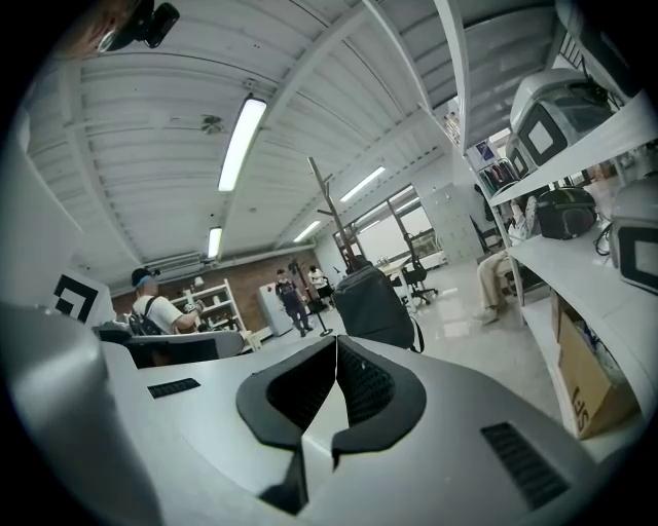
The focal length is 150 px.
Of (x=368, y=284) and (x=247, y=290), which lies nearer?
(x=368, y=284)

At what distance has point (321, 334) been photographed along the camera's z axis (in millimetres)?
2990

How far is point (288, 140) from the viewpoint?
1.752 metres

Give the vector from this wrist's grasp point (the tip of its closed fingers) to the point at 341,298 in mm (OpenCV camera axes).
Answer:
(40, 112, 586)

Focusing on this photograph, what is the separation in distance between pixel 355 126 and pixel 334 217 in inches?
83.97

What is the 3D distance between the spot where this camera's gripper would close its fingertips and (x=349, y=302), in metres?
0.594

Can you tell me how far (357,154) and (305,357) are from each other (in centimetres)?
330.2

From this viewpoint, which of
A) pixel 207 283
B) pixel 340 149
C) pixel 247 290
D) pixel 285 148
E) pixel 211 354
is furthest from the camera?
pixel 247 290

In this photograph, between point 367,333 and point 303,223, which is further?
point 303,223

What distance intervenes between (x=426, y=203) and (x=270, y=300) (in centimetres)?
485.1

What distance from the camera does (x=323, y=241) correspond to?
520.9 centimetres

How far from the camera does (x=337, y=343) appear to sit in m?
0.100

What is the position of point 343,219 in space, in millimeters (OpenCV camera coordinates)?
(327, -1506, 5302)

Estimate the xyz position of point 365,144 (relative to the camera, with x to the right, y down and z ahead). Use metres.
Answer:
(0.556, -2.128, 2.371)

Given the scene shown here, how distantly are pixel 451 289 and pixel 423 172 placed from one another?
303.6 centimetres

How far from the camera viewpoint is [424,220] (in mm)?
3875

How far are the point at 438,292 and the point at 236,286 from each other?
4.966 metres

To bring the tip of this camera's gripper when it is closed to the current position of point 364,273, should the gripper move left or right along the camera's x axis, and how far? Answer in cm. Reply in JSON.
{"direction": "right", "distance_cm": 14.2}

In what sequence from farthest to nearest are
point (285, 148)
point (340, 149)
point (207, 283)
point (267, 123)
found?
point (207, 283) > point (340, 149) > point (285, 148) > point (267, 123)

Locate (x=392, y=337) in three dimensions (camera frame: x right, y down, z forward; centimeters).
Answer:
(25.4, 33.2, 62.2)

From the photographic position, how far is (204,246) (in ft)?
10.379

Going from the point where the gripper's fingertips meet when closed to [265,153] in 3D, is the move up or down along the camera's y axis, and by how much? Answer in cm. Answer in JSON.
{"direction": "up", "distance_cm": 157.9}

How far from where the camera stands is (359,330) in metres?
0.677

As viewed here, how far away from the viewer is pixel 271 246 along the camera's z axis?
499.7 centimetres

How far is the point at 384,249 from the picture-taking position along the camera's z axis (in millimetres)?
4761

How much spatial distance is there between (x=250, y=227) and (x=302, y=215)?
55.00 inches
